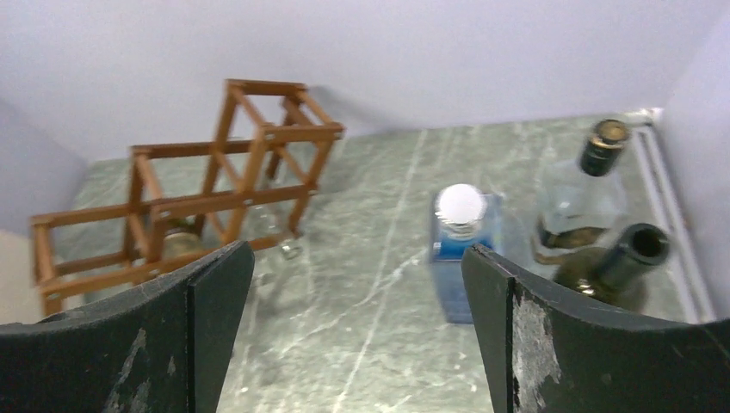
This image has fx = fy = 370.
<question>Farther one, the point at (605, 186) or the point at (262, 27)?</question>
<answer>the point at (262, 27)</answer>
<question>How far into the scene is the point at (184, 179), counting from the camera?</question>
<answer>0.771 m</answer>
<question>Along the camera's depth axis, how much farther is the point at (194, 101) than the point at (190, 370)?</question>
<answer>0.582 m</answer>
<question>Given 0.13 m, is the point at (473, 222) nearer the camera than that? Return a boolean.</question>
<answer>false</answer>
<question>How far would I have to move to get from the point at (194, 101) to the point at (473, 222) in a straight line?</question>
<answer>0.614 m</answer>
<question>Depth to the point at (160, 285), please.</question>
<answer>0.098 m</answer>
